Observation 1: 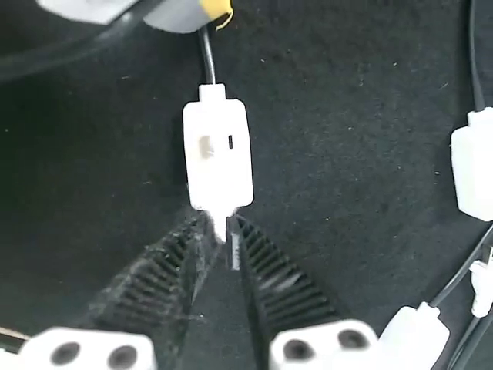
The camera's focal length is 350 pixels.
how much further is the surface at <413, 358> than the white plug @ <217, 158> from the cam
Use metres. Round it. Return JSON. {"value_m": 0.07}
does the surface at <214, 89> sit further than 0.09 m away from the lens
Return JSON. {"value": true}
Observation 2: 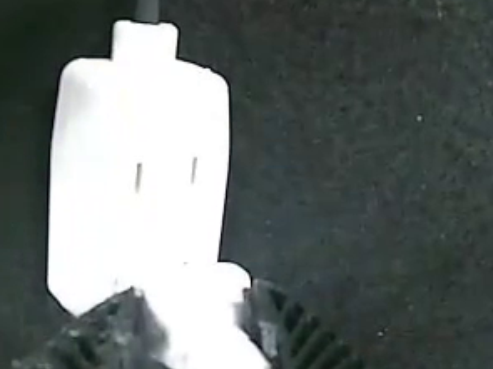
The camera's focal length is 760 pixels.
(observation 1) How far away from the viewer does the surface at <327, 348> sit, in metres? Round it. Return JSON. {"value_m": 0.07}
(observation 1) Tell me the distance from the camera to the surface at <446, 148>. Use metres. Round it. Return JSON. {"value_m": 0.19}
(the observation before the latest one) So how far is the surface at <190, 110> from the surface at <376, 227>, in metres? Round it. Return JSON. {"value_m": 0.13}
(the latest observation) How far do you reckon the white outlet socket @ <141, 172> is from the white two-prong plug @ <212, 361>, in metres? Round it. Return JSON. {"value_m": 0.04}
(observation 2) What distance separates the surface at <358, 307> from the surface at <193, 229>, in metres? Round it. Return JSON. {"value_m": 0.04}
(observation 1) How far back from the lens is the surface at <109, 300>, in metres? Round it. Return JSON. {"value_m": 0.09}
